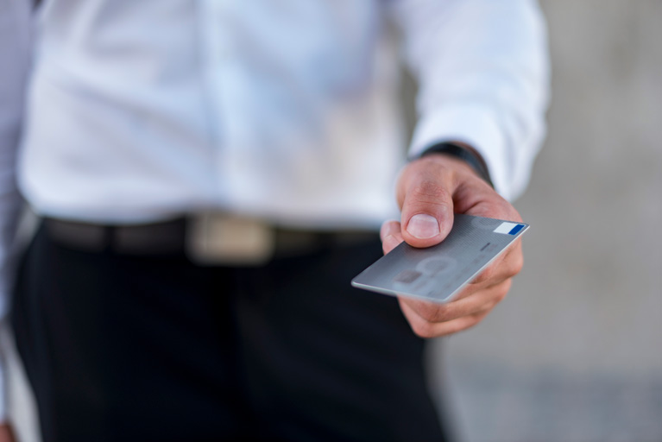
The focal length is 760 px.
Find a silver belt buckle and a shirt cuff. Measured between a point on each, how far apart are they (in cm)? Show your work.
Silver belt buckle: pixel (229, 240), depth ≈ 55.9 cm
Shirt cuff: pixel (467, 133), depth ≈ 47.1 cm
Difference in the image plane ≈ 17.3 cm
Depth difference = 55.9 - 47.1 = 8.8 cm
Straight-line distance = √(difference in the image plane² + depth difference²) = √(17.3² + 8.8²) = 19.4 cm
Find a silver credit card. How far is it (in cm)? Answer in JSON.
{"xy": [441, 261], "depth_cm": 37.9}
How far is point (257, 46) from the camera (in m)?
0.557
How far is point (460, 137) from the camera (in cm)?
46.9
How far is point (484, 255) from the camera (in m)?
0.368
